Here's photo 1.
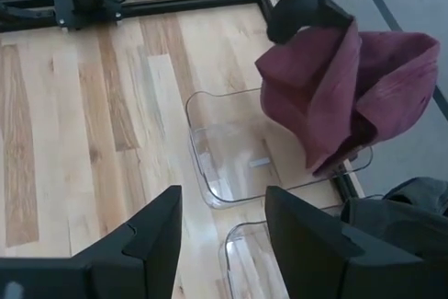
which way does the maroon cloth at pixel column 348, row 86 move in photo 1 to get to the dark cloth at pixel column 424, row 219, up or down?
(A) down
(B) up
A
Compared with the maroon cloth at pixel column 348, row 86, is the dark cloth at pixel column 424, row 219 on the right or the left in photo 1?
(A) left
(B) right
B
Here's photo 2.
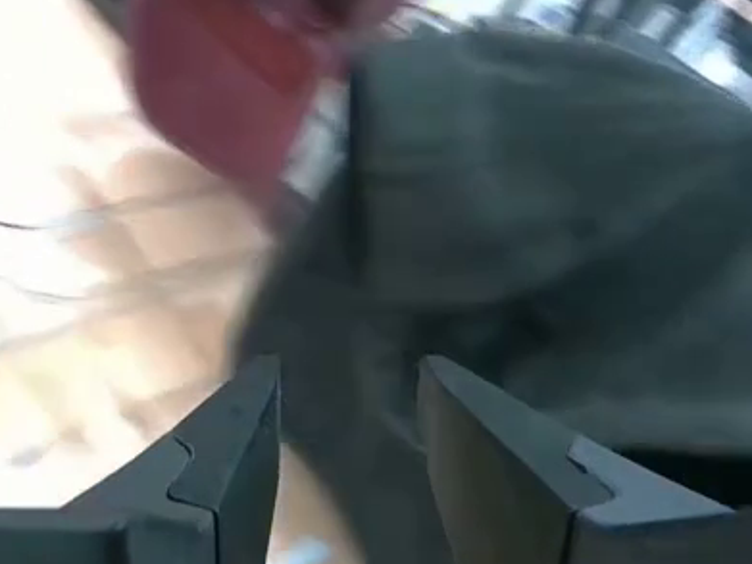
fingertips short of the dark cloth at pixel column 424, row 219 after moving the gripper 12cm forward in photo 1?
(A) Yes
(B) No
A
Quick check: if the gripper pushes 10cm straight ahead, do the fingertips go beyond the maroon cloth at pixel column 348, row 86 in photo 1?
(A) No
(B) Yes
A
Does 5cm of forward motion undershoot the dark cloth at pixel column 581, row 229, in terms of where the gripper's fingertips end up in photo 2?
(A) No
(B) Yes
B
